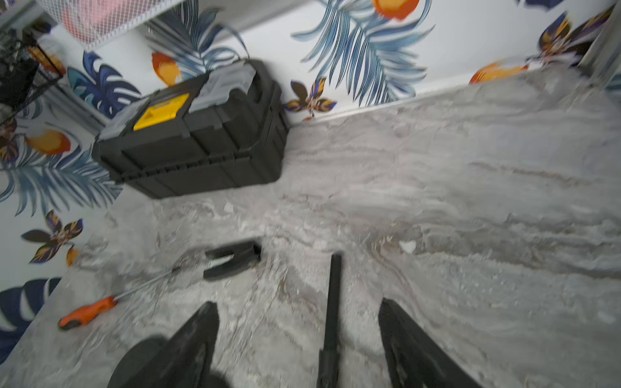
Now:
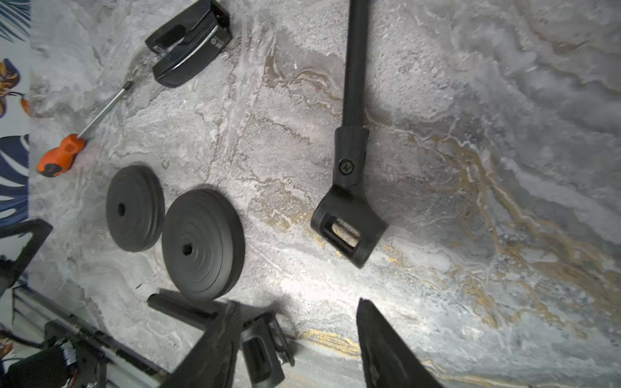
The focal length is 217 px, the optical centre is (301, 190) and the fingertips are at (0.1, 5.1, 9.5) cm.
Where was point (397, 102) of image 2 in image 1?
[357, 335]
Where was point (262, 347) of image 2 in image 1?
out of view
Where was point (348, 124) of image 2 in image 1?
[327, 348]
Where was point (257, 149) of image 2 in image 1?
[264, 346]
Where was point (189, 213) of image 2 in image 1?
out of view
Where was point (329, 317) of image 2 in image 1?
out of view
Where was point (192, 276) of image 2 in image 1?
out of view
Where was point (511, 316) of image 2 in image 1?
out of view
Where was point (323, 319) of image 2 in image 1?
out of view
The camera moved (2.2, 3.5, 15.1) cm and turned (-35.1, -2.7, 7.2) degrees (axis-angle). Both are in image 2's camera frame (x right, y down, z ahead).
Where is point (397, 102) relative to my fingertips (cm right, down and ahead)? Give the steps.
In image 1: (357, 335)
Lens distortion: small, but non-square pixels can throw off triangulation
Estimated depth: about 16.7 cm
Right of the camera: about 7.4 cm
Down from the camera: about -6.3 cm
From the fingertips = (right, down, depth) - fingertips = (7.4, -6.3, 16.7) - (0.1, 5.1, 9.5) = (7.3, -11.4, 7.2) cm
If I closed now, would that point be between the fingertips? no
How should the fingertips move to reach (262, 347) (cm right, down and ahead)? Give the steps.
In image 1: out of view, so can't triangulate
Estimated depth: about 18.5 cm
Right of the camera: about -3.3 cm
Down from the camera: about 12.5 cm
From the fingertips = (right, down, depth) - fingertips = (-3.3, 12.5, 18.5) - (0.1, 5.1, 9.5) = (-3.4, 7.4, 9.0) cm
If I closed now, would that point be between the fingertips? no
